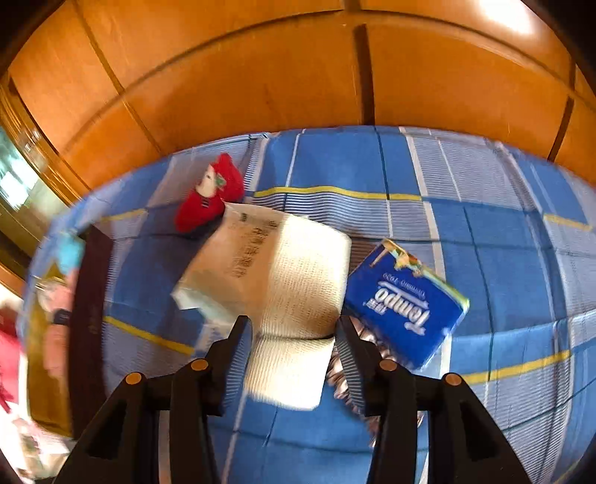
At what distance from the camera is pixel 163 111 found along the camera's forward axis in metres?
0.284

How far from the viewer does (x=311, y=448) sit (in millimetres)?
110

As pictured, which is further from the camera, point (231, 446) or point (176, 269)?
point (176, 269)

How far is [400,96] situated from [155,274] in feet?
1.220

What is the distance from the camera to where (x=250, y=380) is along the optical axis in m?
0.105

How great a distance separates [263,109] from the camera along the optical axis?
285mm

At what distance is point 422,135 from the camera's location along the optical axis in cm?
22.1

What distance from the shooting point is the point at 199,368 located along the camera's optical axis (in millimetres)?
72

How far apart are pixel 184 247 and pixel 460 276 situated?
0.252 metres

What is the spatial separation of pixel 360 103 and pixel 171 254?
308mm

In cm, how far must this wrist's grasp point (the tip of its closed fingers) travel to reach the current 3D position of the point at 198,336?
8.4

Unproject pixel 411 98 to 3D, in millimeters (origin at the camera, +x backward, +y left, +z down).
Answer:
(-222, -161, -219)

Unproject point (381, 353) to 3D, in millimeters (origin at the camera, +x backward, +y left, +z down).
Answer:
(-123, -54, 57)

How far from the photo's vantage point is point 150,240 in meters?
0.233

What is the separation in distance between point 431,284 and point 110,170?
668 millimetres

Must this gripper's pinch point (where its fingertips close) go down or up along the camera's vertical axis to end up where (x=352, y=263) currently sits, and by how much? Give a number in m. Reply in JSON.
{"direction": "up", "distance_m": 0.034}

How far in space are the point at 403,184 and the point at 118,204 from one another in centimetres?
44.3

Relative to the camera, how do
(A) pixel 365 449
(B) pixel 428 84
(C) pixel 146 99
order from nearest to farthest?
(A) pixel 365 449
(B) pixel 428 84
(C) pixel 146 99

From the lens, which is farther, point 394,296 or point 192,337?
point 192,337

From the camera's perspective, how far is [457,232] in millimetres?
161

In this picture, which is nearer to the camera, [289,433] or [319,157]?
[289,433]

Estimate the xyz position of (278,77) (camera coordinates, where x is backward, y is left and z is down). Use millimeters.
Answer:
(-235, 19, -245)

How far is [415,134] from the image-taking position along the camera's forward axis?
0.224 m

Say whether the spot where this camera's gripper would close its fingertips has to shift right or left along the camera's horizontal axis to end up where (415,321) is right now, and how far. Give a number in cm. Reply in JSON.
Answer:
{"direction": "right", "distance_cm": 6.9}

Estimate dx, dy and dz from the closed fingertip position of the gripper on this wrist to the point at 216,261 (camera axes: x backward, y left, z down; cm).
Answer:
(-3.4, 5.8, -3.5)

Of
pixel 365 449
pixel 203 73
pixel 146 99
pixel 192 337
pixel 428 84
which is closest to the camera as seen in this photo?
pixel 365 449

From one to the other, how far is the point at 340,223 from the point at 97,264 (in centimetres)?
29.0
